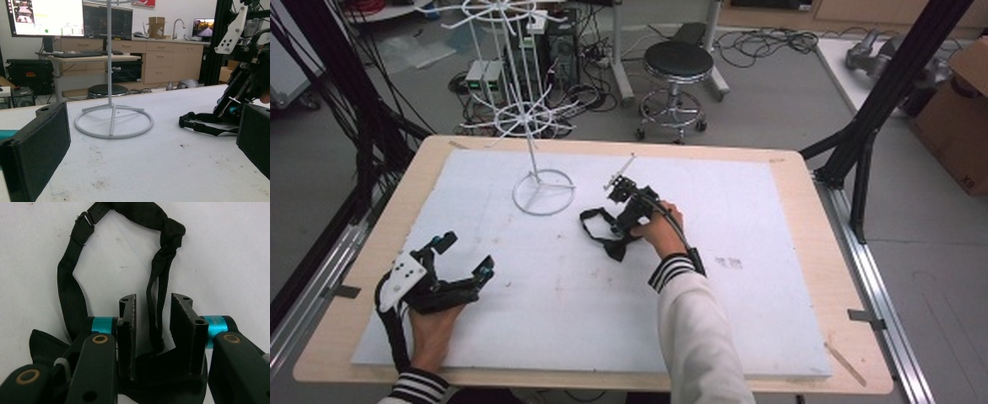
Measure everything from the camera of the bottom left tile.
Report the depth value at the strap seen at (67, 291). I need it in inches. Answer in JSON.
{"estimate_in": 4.6}
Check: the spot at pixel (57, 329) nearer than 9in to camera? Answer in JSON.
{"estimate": true}
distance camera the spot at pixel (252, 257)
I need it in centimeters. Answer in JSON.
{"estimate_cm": 12.0}
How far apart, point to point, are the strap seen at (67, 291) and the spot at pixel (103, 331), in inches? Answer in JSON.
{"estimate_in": 2.1}
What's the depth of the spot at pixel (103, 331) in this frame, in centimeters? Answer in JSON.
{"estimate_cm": 7.6}
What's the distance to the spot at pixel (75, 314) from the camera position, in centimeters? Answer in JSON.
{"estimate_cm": 11.5}
